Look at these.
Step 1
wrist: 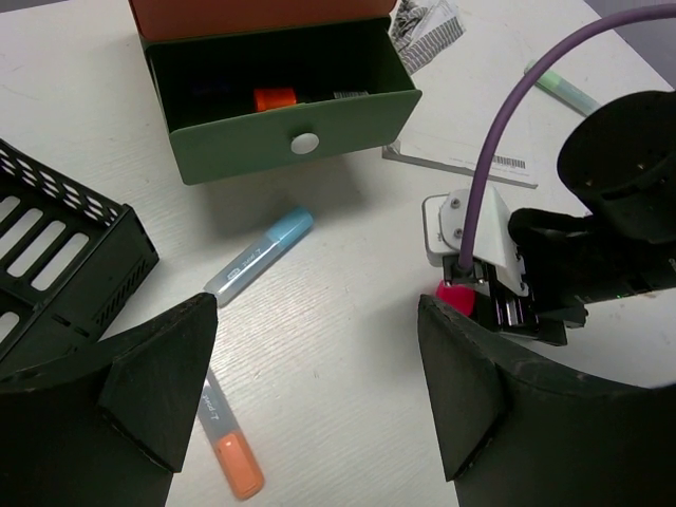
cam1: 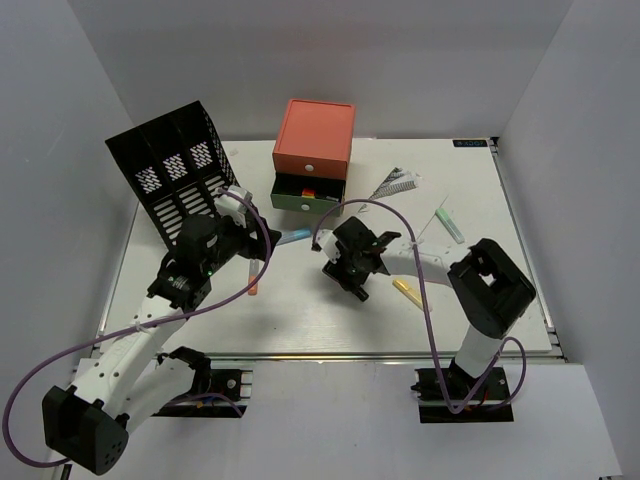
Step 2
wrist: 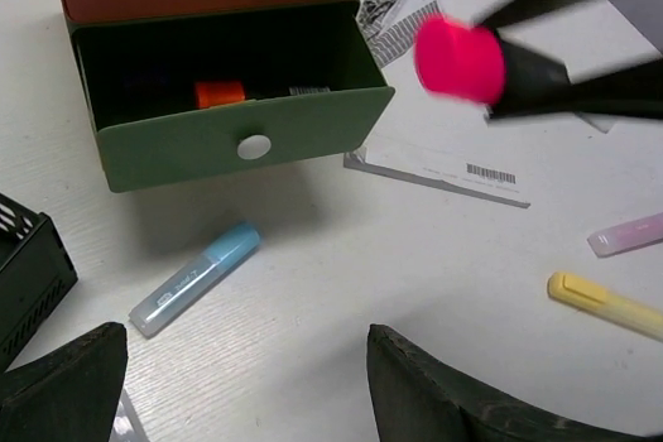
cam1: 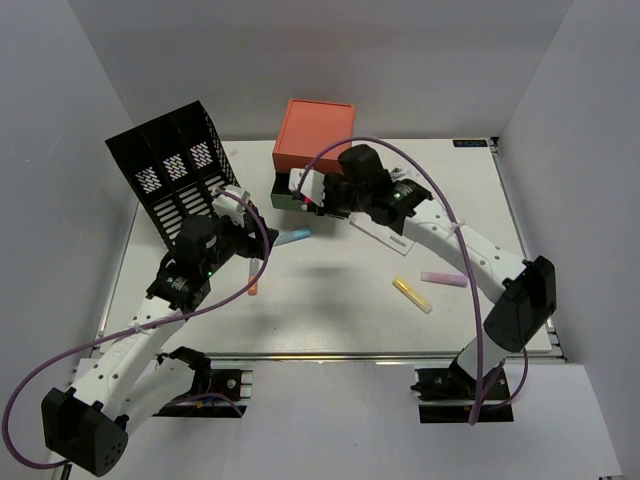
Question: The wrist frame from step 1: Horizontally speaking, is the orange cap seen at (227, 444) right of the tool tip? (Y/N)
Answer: N

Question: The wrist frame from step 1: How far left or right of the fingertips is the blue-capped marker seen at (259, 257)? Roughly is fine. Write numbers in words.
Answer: Left: six centimetres

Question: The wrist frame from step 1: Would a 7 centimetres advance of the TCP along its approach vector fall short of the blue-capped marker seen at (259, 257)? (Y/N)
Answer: Y

